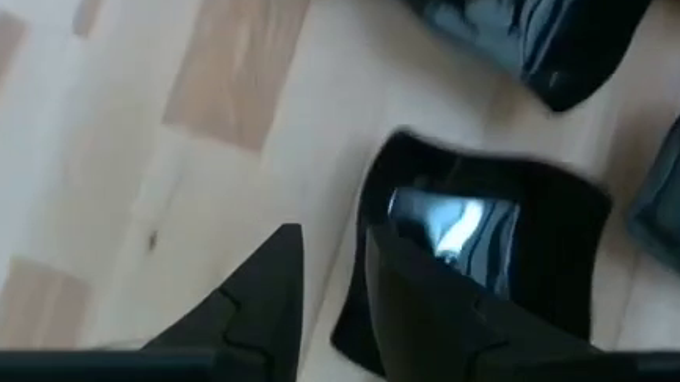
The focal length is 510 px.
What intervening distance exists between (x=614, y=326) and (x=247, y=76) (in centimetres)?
18.4

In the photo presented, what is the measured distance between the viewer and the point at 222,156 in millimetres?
215

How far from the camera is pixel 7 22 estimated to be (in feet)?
0.69

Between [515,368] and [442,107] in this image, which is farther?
[442,107]

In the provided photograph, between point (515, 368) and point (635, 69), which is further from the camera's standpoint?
point (635, 69)

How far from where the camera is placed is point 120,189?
0.21m

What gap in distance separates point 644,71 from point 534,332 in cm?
20.4

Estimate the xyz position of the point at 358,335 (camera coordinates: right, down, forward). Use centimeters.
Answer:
(0.6, 5.3, 19.5)

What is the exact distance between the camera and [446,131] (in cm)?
22.1

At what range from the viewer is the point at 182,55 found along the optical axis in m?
0.21

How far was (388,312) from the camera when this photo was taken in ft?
0.30

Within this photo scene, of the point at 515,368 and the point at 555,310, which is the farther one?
the point at 555,310

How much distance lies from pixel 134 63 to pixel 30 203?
0.08 metres

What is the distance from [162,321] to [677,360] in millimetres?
204

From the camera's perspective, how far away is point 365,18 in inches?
8.61

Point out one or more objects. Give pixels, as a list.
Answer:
- squarish plate (475,266)

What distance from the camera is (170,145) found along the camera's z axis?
0.700 ft

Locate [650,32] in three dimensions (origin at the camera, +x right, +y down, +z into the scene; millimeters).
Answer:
(132, -68, 228)
